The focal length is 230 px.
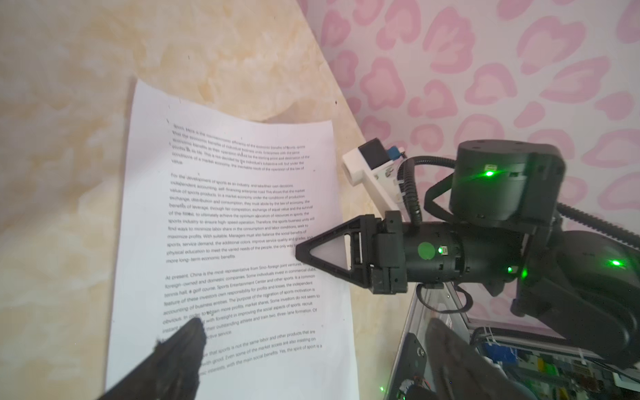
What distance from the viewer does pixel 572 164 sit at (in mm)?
376

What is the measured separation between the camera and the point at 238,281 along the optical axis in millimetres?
226

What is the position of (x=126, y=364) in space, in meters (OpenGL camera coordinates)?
(-0.139, -0.110, -0.160)

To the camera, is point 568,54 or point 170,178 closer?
point 170,178

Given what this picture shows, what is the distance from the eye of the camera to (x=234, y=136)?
249mm

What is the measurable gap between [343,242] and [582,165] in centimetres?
41.3

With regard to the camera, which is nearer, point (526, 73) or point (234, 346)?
point (234, 346)

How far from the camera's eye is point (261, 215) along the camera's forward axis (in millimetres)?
256

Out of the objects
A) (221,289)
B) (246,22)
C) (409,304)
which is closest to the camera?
(221,289)

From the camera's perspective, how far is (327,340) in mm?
292

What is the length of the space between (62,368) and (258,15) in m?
0.38

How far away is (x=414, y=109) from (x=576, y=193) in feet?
0.95

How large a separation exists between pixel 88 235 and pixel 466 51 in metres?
0.50

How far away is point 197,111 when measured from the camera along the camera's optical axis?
226 millimetres

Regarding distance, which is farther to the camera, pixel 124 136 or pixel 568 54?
pixel 568 54

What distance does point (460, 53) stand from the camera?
0.36 metres

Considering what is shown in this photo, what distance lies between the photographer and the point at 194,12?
24.1 centimetres

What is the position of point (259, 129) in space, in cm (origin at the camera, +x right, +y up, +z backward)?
(-7.3, 7.9, -27.5)

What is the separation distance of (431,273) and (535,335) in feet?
1.90

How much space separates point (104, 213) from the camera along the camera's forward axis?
0.17m

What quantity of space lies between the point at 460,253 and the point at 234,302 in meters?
0.21

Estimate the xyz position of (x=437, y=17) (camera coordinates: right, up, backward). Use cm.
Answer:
(17.7, 25.9, -35.5)

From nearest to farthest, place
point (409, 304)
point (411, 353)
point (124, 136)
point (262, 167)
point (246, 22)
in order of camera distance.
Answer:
point (124, 136) → point (262, 167) → point (246, 22) → point (411, 353) → point (409, 304)
